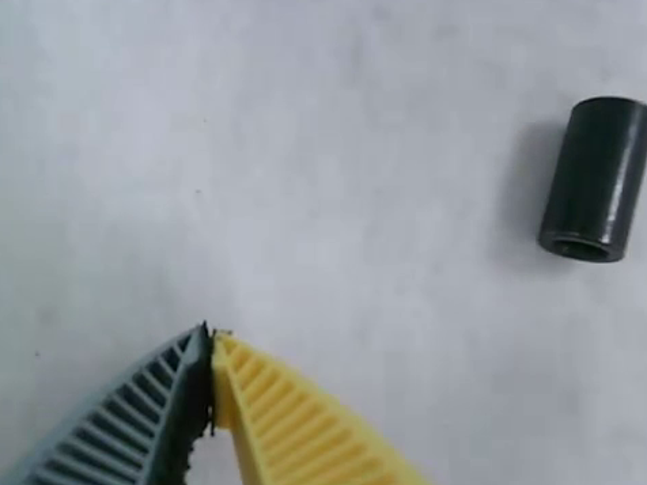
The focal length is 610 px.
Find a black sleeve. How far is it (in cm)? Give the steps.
Position in the image: (596, 180)
Edge pixels: (577, 260), (617, 96)
Size in pixels = sqrt((617 - 577)**2 + (260 - 96)**2) = 169 px
Physical size ~ 3.8 cm
Depth = focal length * physical size / size in pixels = 610 * 3.8 / 169 = 13.7 cm
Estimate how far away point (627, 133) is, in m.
0.136
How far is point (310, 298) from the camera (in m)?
0.148
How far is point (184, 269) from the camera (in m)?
0.150
